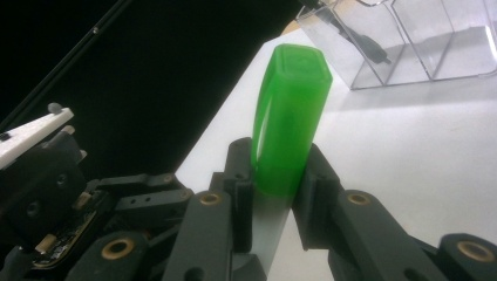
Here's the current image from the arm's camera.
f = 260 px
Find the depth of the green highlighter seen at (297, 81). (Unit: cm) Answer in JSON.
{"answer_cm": 6.7}
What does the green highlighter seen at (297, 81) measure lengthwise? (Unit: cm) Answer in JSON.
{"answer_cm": 4.8}
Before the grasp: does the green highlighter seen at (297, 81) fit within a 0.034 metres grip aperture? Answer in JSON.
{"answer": true}
